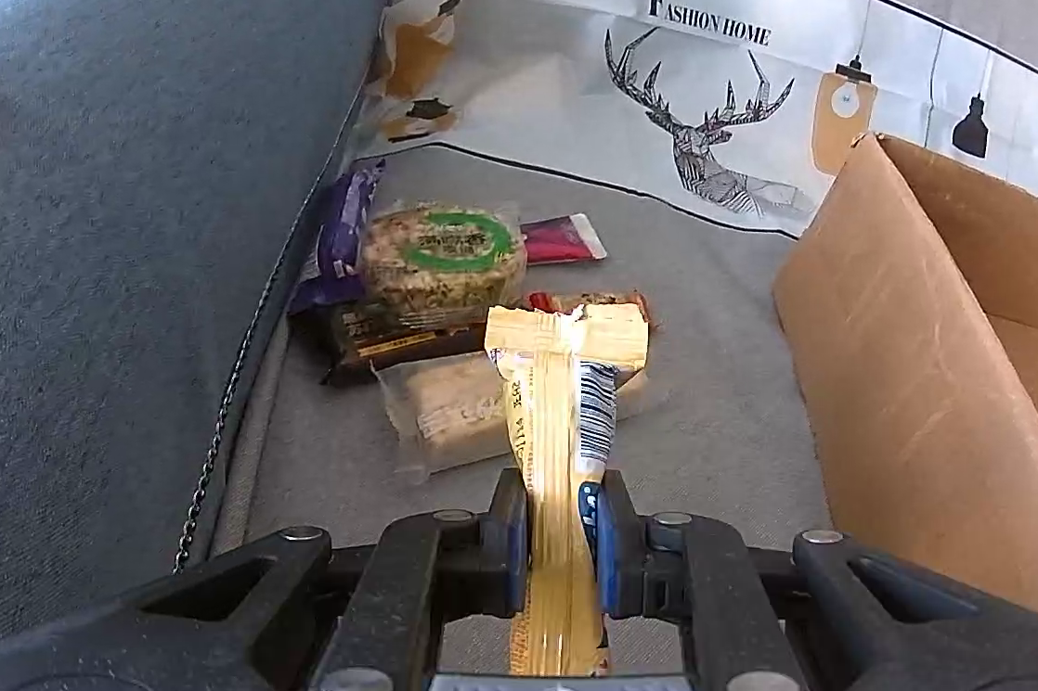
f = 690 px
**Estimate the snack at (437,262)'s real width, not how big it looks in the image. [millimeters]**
79 millimeters

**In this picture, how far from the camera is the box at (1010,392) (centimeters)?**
21.5 centimeters

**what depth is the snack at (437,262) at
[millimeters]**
316 millimeters

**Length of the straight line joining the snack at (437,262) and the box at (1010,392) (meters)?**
0.250 meters

